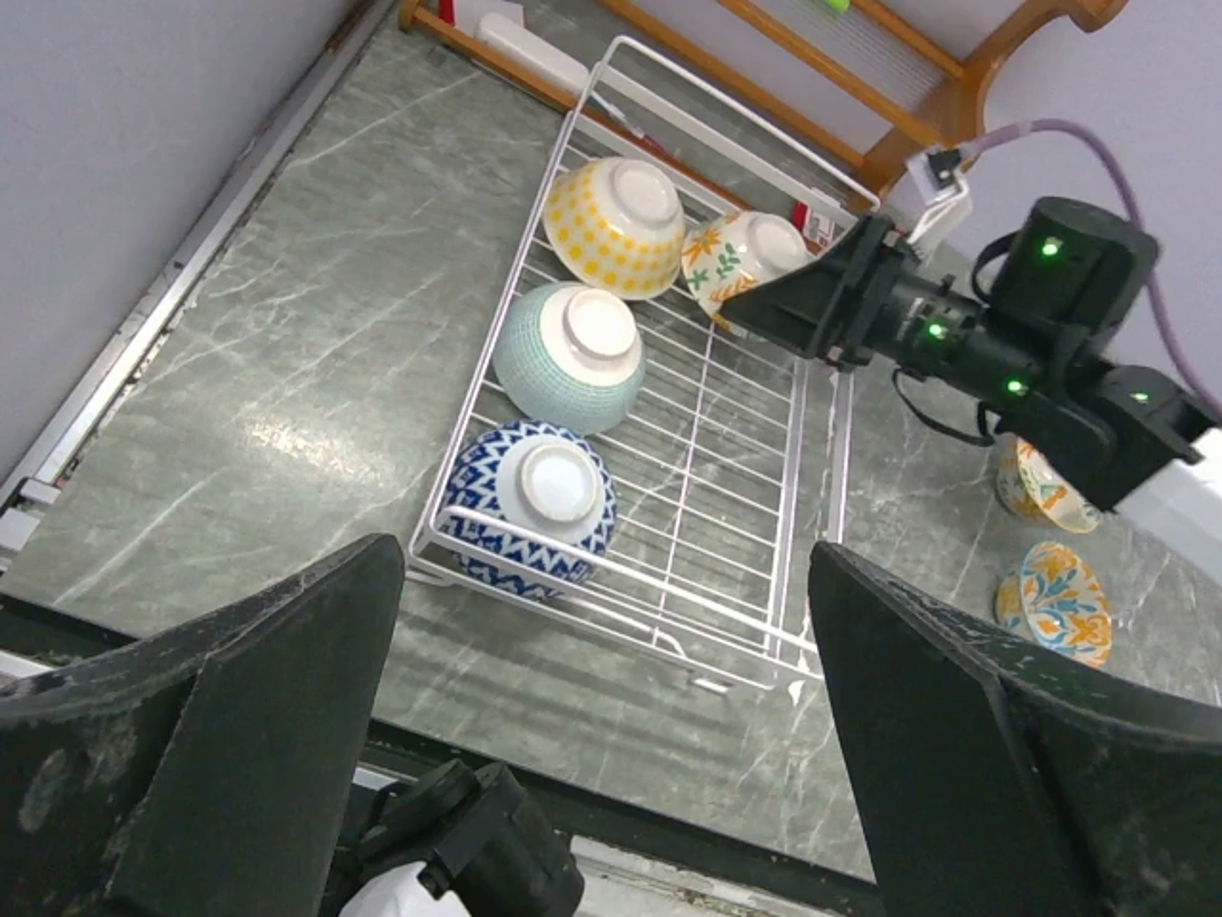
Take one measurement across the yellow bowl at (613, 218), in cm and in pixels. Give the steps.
Real size ≈ 10.4 cm
Edges: (545, 217), (681, 237)
Size in the image = √((681 − 545)² + (237 − 217)²) = 137 px
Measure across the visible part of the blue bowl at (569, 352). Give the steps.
Real size ≈ 9.9 cm
Edges: (501, 333), (641, 378)
Size in the image = √((641 − 501)² + (378 − 333)²) = 147 px
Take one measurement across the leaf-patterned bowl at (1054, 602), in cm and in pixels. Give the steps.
Real size ≈ 10.4 cm
Edges: (1011, 574), (1111, 625)
Size in the image = √((1111 − 1011)² + (625 − 574)²) = 112 px
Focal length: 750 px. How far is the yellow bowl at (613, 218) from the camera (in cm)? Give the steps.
Distance = focal length × real size ÷ size in the image = 750 × 10.4 ÷ 137 = 56.9 cm
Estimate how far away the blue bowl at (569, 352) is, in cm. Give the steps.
Distance = focal length × real size ÷ size in the image = 750 × 9.9 ÷ 147 = 50.5 cm
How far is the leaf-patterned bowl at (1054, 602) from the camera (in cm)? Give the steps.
Distance = focal length × real size ÷ size in the image = 750 × 10.4 ÷ 112 = 69.6 cm
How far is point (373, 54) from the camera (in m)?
0.611
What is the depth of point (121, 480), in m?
0.428
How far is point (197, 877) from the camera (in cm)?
7.7
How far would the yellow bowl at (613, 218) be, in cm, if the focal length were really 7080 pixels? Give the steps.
Distance = focal length × real size ÷ size in the image = 7080 × 10.4 ÷ 137 = 537.5 cm
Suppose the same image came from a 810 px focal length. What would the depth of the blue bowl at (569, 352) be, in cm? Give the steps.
Distance = focal length × real size ÷ size in the image = 810 × 9.9 ÷ 147 = 54.6 cm
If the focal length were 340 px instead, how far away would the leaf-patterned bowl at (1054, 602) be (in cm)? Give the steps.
Distance = focal length × real size ÷ size in the image = 340 × 10.4 ÷ 112 = 31.6 cm
